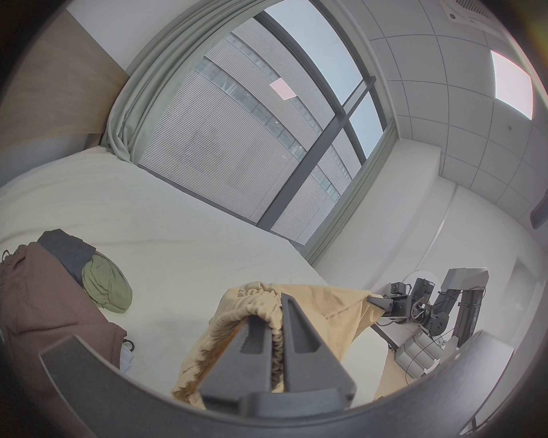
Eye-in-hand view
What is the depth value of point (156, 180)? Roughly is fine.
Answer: Estimated at 79 cm.
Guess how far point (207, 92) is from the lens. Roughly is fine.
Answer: Roughly 82 cm from the viewpoint.
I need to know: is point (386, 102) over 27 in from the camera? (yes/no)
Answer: Yes
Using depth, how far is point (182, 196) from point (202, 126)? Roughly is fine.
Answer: Close to 55 cm.
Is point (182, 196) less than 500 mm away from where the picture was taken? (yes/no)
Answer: No
